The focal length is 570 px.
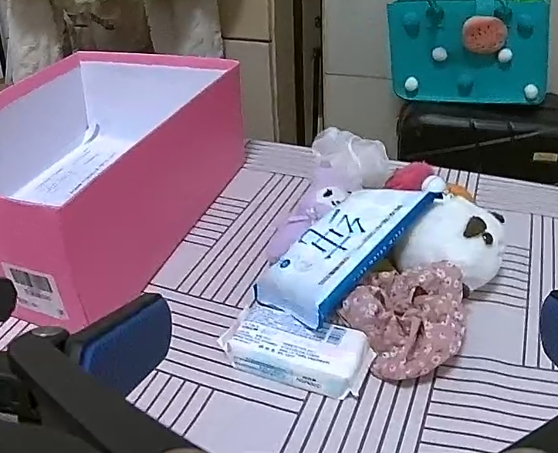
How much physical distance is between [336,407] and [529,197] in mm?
304

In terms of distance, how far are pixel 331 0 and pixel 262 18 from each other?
10.09 inches

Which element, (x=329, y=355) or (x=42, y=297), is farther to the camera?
(x=42, y=297)

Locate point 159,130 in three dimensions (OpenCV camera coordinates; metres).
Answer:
(-0.089, -0.069, 0.414)

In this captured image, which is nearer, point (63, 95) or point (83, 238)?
point (83, 238)

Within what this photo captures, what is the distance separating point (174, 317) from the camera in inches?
15.84

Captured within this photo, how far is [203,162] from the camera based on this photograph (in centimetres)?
49.9

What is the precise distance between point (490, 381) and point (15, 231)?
310 mm

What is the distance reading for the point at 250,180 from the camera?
22.23 inches

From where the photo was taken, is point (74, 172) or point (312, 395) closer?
point (312, 395)

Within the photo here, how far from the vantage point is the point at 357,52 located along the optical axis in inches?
47.64

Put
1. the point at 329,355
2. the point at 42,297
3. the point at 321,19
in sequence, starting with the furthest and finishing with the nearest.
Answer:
the point at 321,19 > the point at 42,297 > the point at 329,355

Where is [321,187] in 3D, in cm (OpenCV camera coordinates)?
(3.5, -3.2, 47.5)

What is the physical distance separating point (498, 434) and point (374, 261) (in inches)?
5.23

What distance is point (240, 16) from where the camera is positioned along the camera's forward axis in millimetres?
1386

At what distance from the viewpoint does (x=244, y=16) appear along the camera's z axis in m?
1.38

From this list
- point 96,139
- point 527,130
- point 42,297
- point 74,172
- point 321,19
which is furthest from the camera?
point 321,19

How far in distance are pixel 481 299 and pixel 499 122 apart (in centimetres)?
67.4

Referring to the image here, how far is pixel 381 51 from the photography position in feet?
3.91

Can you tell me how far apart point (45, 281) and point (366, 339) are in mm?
208

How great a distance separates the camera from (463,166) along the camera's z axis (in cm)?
102.4

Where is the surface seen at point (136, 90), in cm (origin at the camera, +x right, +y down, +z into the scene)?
(-15.4, -14.1, 59.0)

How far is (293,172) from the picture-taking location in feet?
1.88
